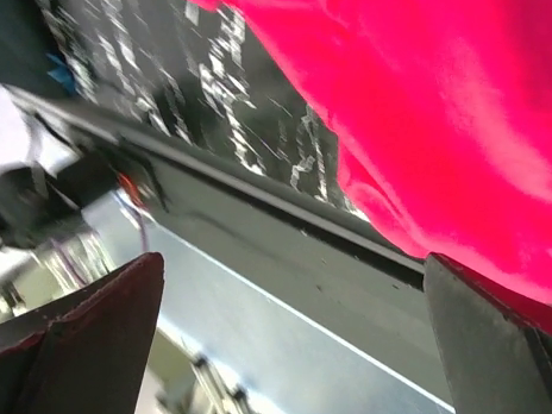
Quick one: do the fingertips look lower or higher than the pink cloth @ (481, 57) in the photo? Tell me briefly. In the photo, the fingertips appear lower than the pink cloth @ (481, 57).
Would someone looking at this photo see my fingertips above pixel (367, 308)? Yes.
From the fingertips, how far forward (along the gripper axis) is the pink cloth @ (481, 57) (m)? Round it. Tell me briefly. 0.06 metres more.
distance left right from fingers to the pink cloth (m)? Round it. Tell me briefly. Just about 0.07 metres to the right.
